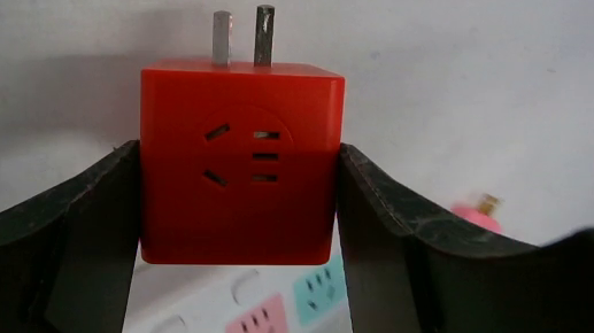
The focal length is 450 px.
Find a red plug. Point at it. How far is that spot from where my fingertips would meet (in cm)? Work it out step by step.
Where the fingertips would meet: at (241, 153), depth: about 14.9 cm
Red plug: at (241, 136), depth: about 12.7 cm
Ahead = object depth - fingertip depth = 12.7 - 14.9 = -2.2 cm
Right of the fingertips: about 0.1 cm
Down from the fingertips: about -0.7 cm
Distance = sqrt(ahead^2 + right^2 + down^2) = sqrt((-2.2)^2 + 0.1^2 + (-0.7)^2) = 2.3 cm
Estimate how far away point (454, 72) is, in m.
0.312
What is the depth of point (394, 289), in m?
0.081
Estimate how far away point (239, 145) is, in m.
0.127
